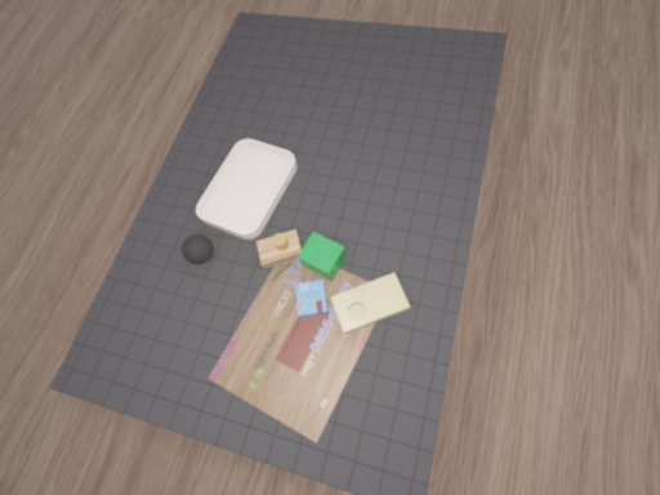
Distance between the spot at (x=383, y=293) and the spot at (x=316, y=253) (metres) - 0.16 m
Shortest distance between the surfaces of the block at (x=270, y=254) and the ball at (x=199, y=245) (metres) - 0.09 m
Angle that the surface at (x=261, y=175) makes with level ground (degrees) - 0 deg
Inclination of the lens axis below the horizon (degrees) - 65 deg
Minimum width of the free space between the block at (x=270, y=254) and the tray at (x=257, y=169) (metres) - 0.02 m
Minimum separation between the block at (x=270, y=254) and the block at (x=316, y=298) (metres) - 0.06 m
